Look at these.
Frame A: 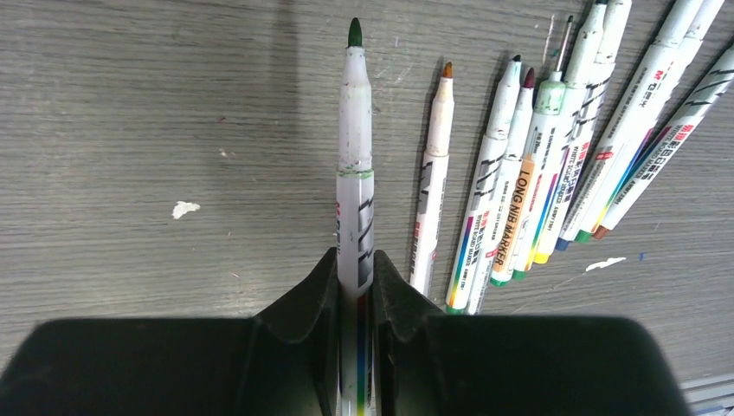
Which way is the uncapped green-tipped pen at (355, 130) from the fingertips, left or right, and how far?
0.001m right.

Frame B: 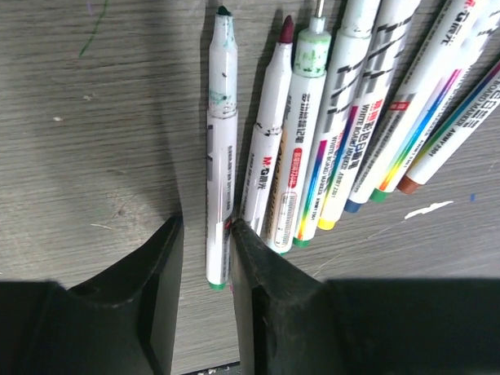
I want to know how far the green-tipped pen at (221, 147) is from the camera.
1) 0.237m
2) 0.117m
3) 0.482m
2) 0.117m

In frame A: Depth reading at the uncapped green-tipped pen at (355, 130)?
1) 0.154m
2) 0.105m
2) 0.105m

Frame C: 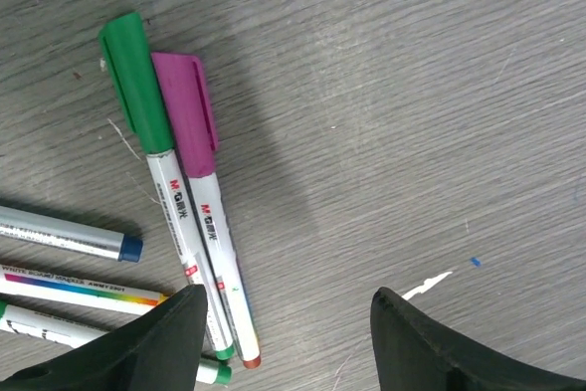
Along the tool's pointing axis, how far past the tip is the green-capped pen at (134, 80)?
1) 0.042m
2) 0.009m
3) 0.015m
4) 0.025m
1) 0.042m

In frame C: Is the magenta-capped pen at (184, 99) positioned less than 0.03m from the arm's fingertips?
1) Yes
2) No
2) No

